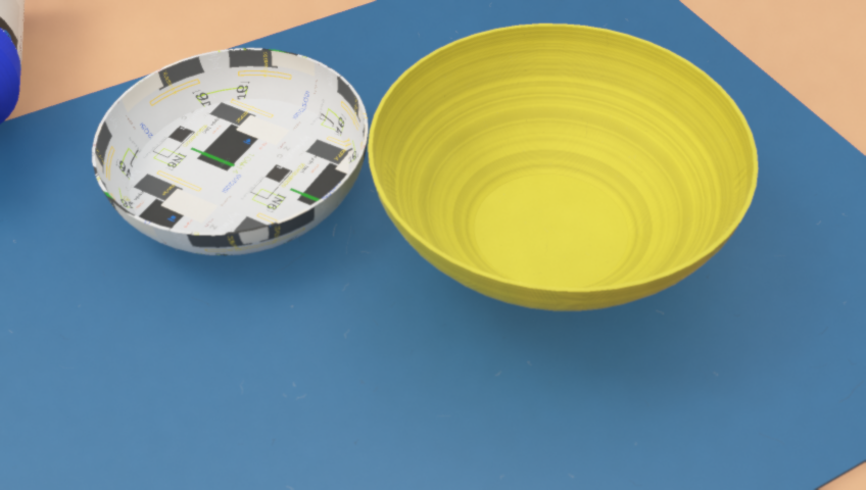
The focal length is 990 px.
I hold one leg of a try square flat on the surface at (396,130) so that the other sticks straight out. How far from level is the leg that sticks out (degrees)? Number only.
27
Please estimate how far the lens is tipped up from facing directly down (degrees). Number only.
41
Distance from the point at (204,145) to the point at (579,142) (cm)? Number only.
16.2
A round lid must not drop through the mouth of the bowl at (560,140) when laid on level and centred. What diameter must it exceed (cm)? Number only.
13.9
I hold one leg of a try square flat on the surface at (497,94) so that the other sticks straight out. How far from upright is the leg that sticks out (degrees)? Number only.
51
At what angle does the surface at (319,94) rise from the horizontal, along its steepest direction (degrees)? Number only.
63
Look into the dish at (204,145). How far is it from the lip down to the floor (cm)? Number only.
2.1
